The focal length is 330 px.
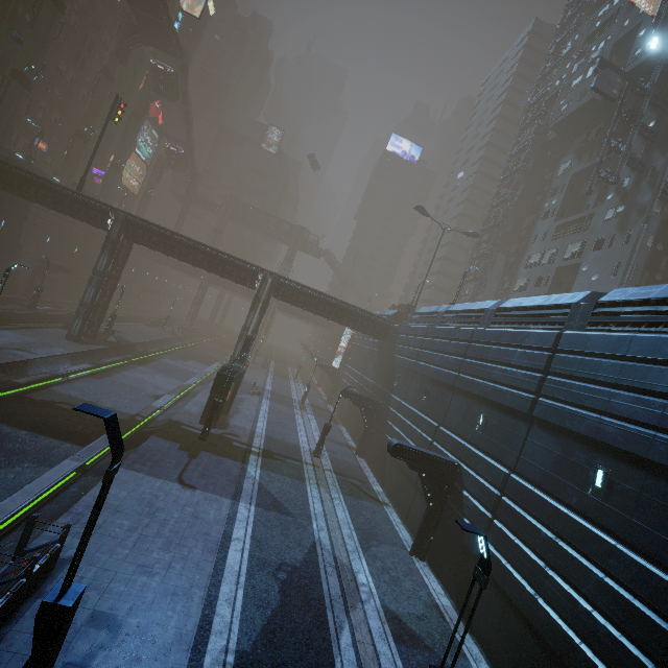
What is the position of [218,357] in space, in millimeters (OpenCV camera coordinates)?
(-19057, 3880, 55188)

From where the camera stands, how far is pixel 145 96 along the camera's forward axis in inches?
2130

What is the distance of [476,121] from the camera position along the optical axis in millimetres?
76188

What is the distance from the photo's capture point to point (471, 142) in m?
74.2

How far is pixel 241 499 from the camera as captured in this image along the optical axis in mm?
15242

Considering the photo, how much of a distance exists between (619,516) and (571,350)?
562cm

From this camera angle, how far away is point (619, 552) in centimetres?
885

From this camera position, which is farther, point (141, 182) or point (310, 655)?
point (141, 182)

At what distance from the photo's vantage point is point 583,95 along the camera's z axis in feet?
121

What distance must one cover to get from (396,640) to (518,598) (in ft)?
13.9

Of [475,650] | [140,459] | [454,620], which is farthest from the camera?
[140,459]

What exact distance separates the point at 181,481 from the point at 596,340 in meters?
17.5

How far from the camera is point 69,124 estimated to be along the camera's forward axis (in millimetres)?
50594

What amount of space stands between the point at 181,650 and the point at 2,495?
30.0 feet

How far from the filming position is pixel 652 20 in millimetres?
31078

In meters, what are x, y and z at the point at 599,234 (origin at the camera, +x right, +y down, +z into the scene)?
(25.08, -9.41, 31.53)

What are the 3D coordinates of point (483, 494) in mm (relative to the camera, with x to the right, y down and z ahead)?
(6292, 6731, 14031)

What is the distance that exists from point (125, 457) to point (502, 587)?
16.7 metres

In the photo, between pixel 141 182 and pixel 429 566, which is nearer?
pixel 429 566

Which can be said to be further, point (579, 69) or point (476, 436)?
point (579, 69)

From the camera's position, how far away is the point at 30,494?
449 inches

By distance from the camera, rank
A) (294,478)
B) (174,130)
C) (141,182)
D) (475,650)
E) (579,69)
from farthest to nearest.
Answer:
(141,182) → (174,130) → (579,69) → (294,478) → (475,650)

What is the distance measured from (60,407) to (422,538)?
21177 millimetres
